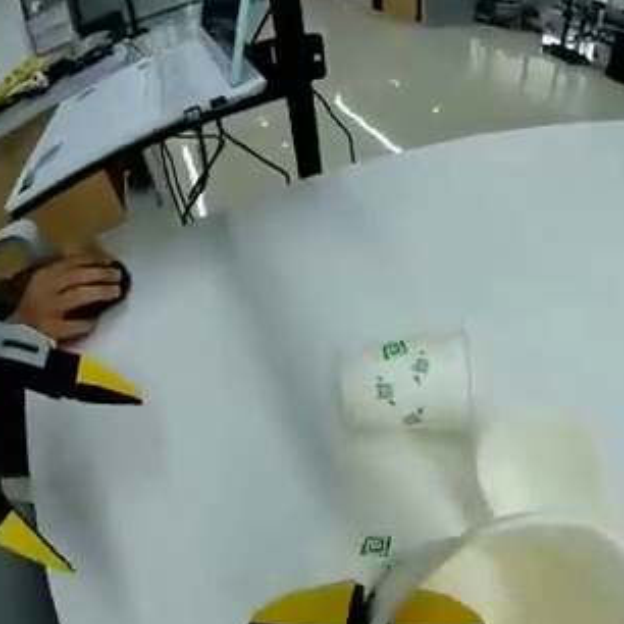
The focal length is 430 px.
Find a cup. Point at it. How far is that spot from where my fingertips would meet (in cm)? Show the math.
Where the fingertips would meet: pixel (403, 542), depth: about 12.8 cm
Cup: pixel (410, 382), depth: about 26.5 cm
Ahead = object depth - fingertip depth = 26.5 - 12.8 = 13.7 cm
Right of the fingertips: about 1.5 cm
Down from the fingertips: about -4.7 cm
Straight-line distance = sqrt(ahead^2 + right^2 + down^2) = sqrt(13.7^2 + 1.5^2 + (-4.7)^2) = 14.6 cm
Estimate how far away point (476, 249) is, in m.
0.41
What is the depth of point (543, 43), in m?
2.96
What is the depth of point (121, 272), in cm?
37.5
